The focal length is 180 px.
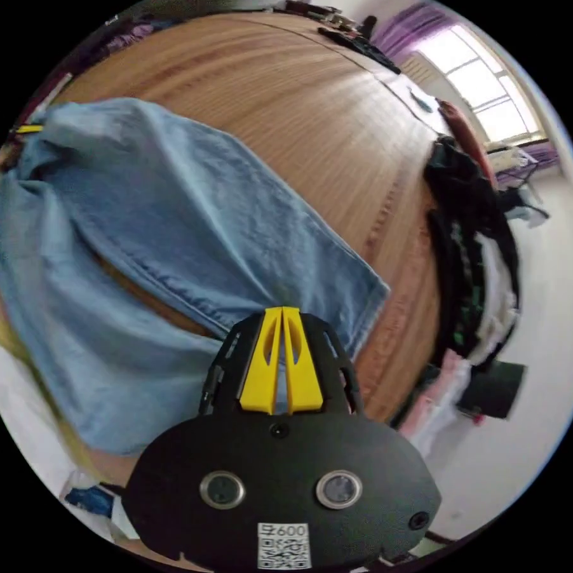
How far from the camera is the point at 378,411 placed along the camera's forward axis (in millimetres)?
257

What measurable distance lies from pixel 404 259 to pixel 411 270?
2.7cm

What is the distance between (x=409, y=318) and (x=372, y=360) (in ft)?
0.362

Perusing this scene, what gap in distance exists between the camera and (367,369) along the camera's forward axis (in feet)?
0.809

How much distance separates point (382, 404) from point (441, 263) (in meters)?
0.334

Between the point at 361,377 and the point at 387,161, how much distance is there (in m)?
0.433

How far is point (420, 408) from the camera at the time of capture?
0.265m

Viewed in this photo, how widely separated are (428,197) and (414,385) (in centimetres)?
44.8

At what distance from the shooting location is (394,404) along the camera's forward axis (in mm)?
276

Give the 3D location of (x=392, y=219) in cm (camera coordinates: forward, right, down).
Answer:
(28.6, 19.8, -12.3)

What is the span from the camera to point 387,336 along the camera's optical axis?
0.856 ft

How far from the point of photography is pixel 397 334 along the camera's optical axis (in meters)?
0.269

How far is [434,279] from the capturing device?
1.041 ft

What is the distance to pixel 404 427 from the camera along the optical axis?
0.829 feet

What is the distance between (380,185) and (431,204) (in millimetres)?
187

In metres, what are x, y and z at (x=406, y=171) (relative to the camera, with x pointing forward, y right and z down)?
(0.318, 0.287, -0.273)

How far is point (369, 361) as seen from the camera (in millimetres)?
248

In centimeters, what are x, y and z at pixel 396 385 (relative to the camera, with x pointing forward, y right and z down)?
(27.3, 21.1, 18.8)
